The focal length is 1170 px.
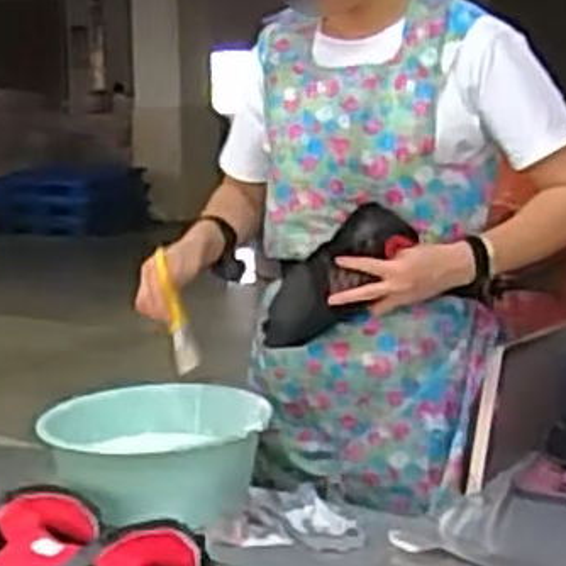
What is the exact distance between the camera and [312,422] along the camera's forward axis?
169.9 centimetres

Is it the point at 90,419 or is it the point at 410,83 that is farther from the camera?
the point at 90,419

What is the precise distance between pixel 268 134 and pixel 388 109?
0.199 meters

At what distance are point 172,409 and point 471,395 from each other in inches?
17.10

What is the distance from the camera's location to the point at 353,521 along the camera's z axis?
5.032 feet

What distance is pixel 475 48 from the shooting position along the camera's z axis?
1570 millimetres

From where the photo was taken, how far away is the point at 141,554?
1.388 m

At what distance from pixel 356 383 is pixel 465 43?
0.489 m

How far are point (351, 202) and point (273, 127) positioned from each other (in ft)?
0.588

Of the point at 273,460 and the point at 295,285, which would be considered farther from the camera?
the point at 273,460

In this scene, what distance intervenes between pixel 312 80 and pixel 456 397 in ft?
1.613

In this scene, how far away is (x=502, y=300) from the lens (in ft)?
5.648

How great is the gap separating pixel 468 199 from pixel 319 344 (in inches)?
11.37

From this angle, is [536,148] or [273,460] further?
[273,460]

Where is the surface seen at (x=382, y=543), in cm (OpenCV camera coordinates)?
(12.2, 32.0, 146.5)

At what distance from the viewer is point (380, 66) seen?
1.611 meters

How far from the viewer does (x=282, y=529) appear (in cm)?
152.5

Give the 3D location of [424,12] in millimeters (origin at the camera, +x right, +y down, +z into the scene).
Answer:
(195, -372, 1591)

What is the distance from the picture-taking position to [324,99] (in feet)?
5.387

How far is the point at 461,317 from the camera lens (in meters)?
1.650

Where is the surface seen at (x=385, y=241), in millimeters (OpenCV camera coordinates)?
(134, -54, 1527)
